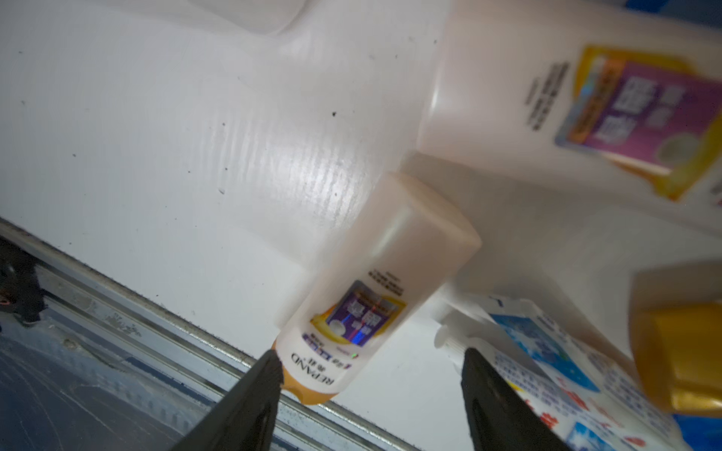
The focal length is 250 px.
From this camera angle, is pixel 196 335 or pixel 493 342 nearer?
pixel 493 342

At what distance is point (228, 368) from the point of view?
0.169m

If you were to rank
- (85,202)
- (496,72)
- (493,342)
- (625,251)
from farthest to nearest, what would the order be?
(85,202)
(493,342)
(625,251)
(496,72)

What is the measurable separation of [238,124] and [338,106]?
1.73 inches

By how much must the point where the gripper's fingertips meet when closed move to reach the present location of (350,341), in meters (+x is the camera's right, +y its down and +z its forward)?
(-0.007, -0.007, 0.002)

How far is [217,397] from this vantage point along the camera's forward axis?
0.181 meters

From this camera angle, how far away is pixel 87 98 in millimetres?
114

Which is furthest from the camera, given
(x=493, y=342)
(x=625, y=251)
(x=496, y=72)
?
(x=493, y=342)

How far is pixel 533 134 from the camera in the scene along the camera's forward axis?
0.064 meters

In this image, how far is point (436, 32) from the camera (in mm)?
80

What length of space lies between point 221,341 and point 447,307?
0.466 ft

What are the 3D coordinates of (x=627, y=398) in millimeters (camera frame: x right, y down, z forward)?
(97, 62, 94)

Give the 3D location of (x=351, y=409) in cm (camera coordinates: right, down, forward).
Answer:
(-1.0, 11.0, 15.7)

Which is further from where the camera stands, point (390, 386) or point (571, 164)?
point (390, 386)

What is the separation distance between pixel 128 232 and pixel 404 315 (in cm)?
15.8

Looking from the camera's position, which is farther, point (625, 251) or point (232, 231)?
point (232, 231)

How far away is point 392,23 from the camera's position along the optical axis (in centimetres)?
8.1

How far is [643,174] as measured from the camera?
61 millimetres

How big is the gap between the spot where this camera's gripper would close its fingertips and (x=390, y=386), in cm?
6.2

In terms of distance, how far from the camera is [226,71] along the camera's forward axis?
9.7cm

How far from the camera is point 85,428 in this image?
252 mm

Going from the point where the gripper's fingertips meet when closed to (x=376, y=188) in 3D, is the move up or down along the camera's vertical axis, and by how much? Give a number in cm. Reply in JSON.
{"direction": "up", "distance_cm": 6.2}

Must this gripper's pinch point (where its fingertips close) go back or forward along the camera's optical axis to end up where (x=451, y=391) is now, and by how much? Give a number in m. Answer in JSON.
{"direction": "forward", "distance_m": 0.040}

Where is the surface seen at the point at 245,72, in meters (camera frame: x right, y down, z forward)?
(-0.046, -0.052, 0.096)

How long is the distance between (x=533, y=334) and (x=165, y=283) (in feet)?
0.633

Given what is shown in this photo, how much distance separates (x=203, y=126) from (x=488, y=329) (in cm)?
15.1

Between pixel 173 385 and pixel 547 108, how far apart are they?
26.8 centimetres
